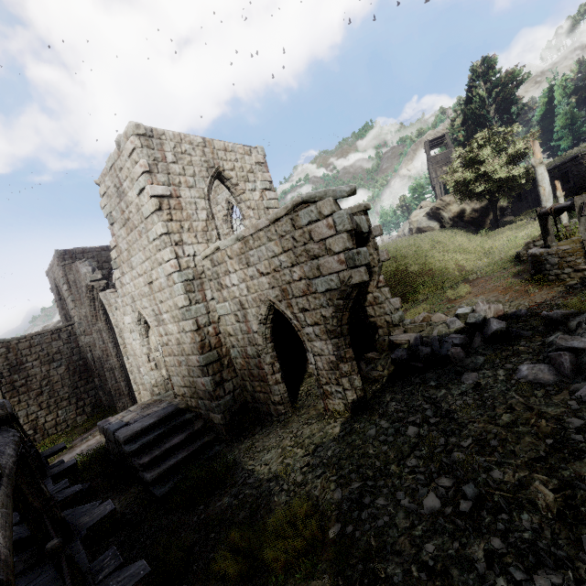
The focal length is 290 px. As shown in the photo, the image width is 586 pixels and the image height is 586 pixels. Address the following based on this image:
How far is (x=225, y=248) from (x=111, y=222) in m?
6.15

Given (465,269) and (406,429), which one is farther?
(465,269)

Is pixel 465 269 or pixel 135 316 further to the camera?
pixel 465 269

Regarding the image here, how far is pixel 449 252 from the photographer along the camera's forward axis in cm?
1625

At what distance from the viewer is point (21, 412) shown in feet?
55.1

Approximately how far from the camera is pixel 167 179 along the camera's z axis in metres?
10.0

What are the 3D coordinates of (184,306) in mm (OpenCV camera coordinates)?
(-3605, 441, 9734)

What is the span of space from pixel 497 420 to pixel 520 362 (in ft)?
5.75

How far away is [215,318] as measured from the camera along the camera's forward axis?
410 inches

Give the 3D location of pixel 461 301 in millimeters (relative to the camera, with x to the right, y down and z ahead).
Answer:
(6261, 322, 10859)

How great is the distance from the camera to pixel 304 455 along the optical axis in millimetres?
6812

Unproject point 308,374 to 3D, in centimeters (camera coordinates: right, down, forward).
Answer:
(64, 349, 1248)

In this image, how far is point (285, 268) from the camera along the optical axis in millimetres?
7965

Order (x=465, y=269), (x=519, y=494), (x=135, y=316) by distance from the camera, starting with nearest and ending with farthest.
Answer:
(x=519, y=494) → (x=135, y=316) → (x=465, y=269)

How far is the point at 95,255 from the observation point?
19.6 metres

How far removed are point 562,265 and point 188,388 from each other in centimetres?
1268

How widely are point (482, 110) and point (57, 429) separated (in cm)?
5360

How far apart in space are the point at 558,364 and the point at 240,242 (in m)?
7.89

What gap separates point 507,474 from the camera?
4074 millimetres

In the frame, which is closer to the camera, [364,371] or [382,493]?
[382,493]

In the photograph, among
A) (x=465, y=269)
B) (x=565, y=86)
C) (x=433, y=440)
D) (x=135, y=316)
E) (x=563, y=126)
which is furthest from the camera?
(x=565, y=86)

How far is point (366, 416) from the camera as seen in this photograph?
7.05m

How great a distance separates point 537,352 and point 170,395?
502 inches
